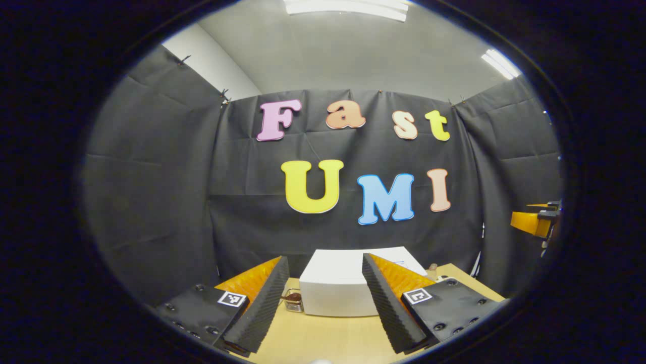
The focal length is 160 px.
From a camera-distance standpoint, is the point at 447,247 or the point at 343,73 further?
the point at 343,73

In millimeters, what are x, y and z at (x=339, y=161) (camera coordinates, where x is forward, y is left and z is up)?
(907, -98, 151)

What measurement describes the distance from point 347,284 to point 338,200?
53.1 centimetres

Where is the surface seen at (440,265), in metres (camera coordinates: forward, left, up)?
(0.768, -0.832, -0.641)

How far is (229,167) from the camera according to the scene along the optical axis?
86.0 centimetres

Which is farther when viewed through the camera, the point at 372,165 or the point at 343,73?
the point at 343,73

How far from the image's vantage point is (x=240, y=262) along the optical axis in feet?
2.58

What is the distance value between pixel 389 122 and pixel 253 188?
0.99 meters

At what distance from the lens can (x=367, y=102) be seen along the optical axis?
3.243ft

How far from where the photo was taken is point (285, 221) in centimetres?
84.7

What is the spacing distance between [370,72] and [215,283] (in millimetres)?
3259

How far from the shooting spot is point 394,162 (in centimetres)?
90.3

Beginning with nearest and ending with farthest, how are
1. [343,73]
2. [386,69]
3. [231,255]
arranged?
[231,255] → [386,69] → [343,73]

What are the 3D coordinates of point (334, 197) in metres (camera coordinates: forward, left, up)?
(0.880, -0.064, -0.078)

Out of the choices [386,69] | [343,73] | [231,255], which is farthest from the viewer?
[343,73]

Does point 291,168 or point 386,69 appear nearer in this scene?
point 291,168

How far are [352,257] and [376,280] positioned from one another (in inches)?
24.16

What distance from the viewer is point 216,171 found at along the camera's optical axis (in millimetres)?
829

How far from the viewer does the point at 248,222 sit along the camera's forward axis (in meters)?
0.82

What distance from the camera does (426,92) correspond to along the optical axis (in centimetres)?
189.8

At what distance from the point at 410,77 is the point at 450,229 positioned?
2.46 metres

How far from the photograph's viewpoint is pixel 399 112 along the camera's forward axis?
0.96 metres

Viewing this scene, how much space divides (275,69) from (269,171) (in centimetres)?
236.7
